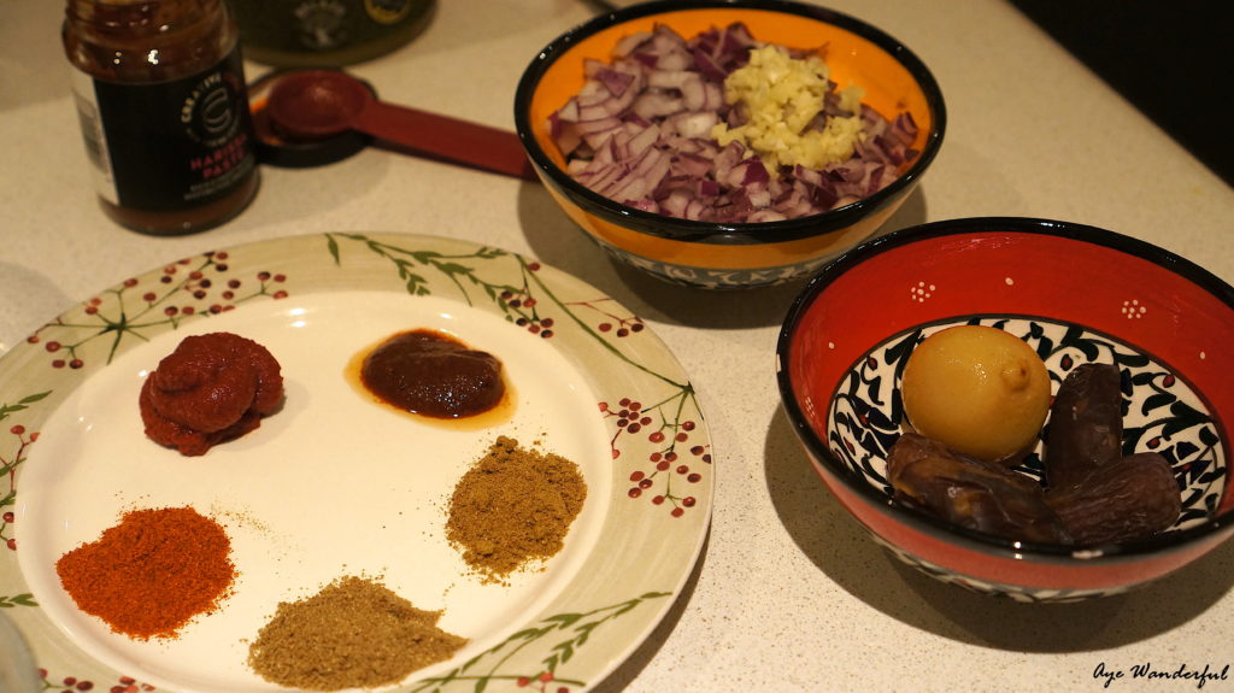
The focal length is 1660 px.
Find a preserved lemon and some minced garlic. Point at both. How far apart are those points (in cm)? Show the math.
Preserved lemon: at (976, 391), depth ~ 46.5 cm
Minced garlic: at (788, 111), depth ~ 55.7 cm
Gap in the image plane ~ 10.1 cm
Depth gap = 55.7 - 46.5 = 9.2 cm
Total distance = sqrt(gap in the image plane**2 + depth gap**2) = sqrt(10.1**2 + 9.2**2) = 13.7 cm
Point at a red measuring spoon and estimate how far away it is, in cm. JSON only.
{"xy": [387, 122], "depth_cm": 63.1}
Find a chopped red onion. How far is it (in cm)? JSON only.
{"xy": [680, 150], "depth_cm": 55.4}
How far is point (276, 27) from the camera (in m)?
0.661
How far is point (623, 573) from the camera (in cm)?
45.3
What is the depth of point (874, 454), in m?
0.479
